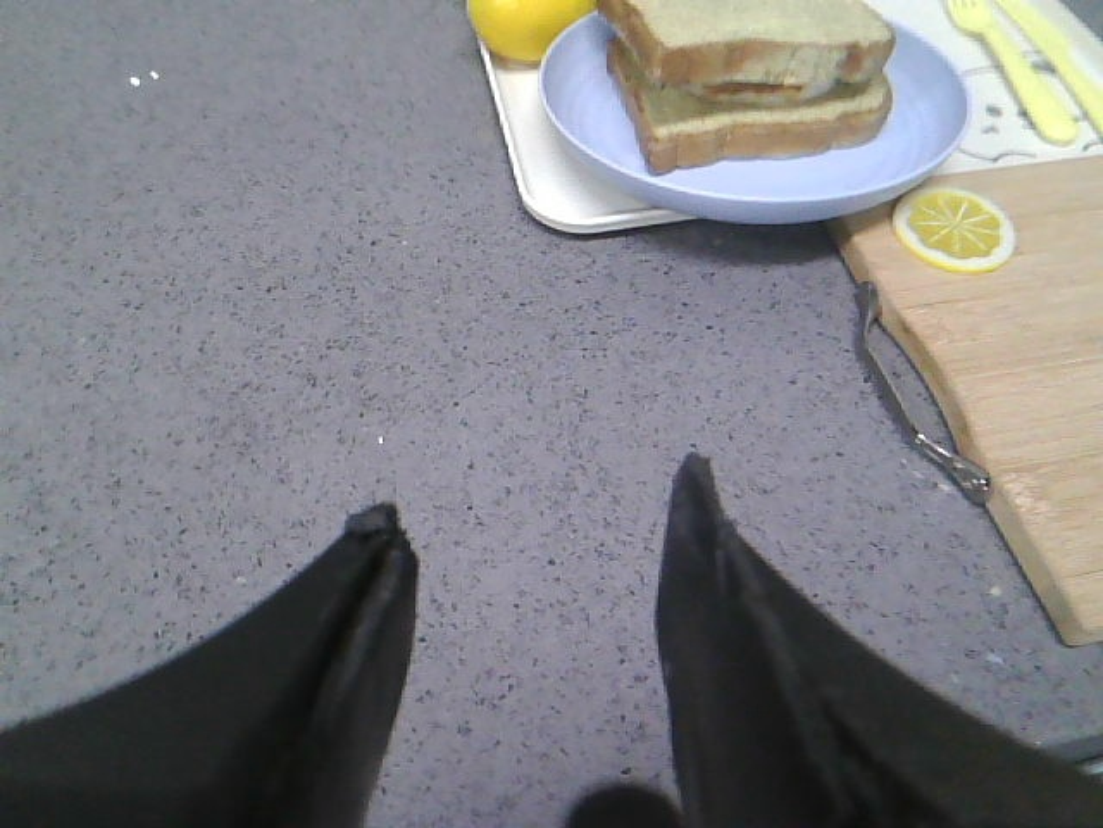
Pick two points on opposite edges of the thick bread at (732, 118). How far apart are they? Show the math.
True span ≈ 12.8 cm
Edges: (627, 104), (869, 137)
Apparent span = √((869 - 627)² + (137 - 104)²) = 244 px
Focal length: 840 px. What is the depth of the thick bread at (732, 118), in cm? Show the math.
Depth = focal length × true span / apparent span = 840 × 12.8 / 244 = 44.1 cm
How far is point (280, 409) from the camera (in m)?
0.367
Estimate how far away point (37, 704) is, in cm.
28.9
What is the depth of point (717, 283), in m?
0.417
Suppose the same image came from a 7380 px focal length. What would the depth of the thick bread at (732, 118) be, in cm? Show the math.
Depth = focal length × true span / apparent span = 7380 × 12.8 / 244 = 387.1 cm
